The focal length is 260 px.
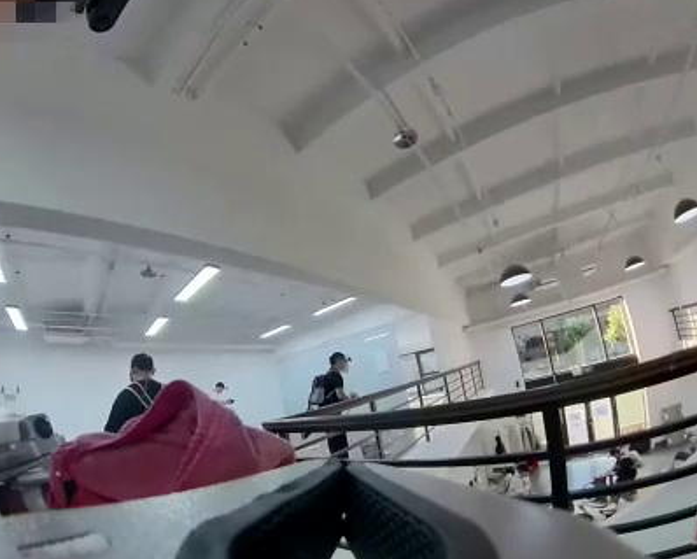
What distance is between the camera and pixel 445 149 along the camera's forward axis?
2.844 metres

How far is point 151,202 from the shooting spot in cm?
131.7

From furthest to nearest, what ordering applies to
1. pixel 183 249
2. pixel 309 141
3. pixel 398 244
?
pixel 398 244
pixel 309 141
pixel 183 249

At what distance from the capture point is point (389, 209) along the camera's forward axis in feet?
12.535

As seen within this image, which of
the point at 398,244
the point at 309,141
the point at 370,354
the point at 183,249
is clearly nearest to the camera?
the point at 183,249

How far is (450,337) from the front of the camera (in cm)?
524.3

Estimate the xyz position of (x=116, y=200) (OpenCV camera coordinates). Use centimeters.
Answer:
(-122.6, -48.0, 116.1)

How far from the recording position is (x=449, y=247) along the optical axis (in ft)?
16.238

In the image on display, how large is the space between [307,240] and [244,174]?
741mm

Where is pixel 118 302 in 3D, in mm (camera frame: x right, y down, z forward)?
(-4052, 220, 3792)

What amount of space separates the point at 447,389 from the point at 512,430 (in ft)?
10.654

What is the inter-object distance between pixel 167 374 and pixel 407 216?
5.350 meters

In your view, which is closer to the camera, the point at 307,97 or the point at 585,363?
the point at 307,97

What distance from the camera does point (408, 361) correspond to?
504.9 cm

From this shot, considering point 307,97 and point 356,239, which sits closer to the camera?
point 307,97

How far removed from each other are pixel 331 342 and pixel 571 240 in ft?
18.420

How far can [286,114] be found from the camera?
2.181m

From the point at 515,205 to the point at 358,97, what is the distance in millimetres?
3126

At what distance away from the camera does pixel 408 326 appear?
17.251 ft

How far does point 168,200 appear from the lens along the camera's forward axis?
4.614 feet

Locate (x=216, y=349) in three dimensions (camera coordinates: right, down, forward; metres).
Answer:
(-3.017, 1.504, 5.453)

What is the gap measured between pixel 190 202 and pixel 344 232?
1583 millimetres
